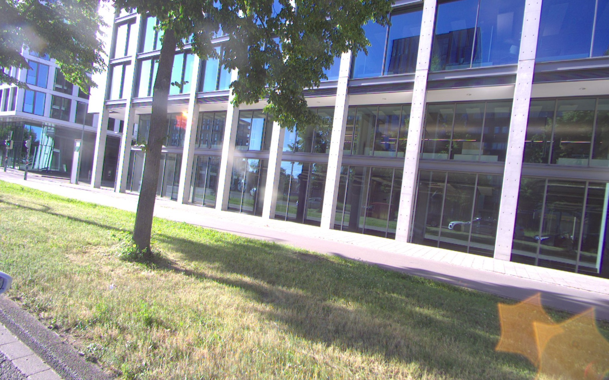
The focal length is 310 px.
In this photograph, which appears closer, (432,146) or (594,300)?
(594,300)

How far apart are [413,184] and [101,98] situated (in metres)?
27.8

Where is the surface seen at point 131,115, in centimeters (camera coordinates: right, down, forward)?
(-1415, -653, 2542)

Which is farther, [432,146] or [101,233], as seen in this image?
[432,146]

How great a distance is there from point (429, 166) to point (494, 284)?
8121 millimetres

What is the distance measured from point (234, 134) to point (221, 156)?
3.20m

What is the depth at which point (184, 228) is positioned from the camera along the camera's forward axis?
34.3 ft

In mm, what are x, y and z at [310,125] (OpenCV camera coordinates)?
(89, -1348, 5999)

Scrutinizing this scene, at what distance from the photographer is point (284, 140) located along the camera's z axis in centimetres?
1777

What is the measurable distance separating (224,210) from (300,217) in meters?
4.84

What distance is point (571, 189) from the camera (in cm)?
2084

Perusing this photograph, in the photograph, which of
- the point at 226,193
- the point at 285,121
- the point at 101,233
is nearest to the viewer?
the point at 285,121

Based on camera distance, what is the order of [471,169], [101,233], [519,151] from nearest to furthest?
1. [101,233]
2. [519,151]
3. [471,169]

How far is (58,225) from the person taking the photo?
24.7 ft

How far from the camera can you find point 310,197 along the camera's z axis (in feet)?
60.3

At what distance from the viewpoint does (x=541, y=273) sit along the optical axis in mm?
9872

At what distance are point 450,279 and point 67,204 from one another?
47.2 feet

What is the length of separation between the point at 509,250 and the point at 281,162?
1150 cm

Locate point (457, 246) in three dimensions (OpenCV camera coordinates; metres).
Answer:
(7.69, 2.34, 15.90)

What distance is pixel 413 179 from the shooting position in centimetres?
1348

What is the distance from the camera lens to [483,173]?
45.5 feet

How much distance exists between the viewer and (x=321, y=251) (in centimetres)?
938

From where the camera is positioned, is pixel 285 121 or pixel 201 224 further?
pixel 201 224
